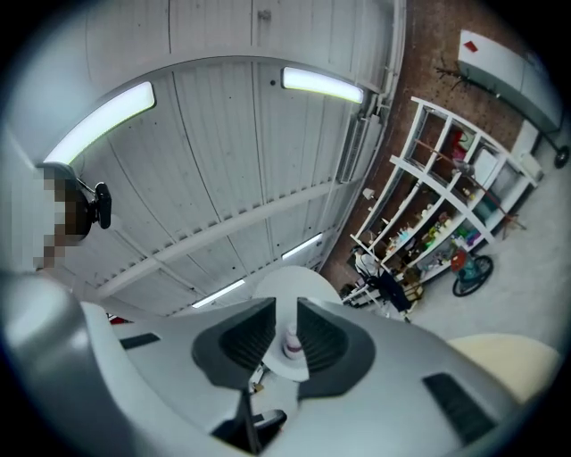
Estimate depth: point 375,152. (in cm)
225.1 centimetres

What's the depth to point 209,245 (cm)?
198.2 centimetres

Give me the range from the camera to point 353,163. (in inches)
87.9 inches

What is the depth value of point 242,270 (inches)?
121.4 inches

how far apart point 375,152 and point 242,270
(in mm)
3991 millimetres

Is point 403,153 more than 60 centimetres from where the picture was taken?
yep

